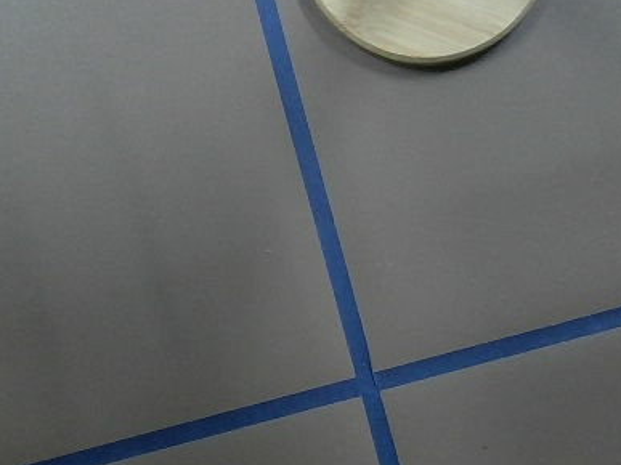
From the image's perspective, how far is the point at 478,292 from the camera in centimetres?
37.5

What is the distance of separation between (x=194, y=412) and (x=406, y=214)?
0.147 m

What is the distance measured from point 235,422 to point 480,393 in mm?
125

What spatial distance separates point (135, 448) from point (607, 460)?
9.41 inches

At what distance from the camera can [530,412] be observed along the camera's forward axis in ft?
1.221

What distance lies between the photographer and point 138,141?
38.5 cm

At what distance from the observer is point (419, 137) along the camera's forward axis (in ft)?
1.241

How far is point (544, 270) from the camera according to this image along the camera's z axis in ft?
1.226

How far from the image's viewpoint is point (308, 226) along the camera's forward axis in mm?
380

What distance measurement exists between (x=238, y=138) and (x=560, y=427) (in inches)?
8.65

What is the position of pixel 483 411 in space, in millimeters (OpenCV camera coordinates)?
(88, 91, 373)

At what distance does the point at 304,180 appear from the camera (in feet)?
1.248

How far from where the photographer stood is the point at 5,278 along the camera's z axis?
38.6 centimetres

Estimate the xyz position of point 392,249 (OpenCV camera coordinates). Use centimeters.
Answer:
(4.2, 0.9, 37.8)

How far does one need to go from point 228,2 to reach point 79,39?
7.8 centimetres

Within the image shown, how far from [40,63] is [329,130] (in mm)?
151

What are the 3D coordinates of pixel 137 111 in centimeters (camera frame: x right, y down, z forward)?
(-8.8, -6.2, 38.5)

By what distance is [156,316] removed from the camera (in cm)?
38.2
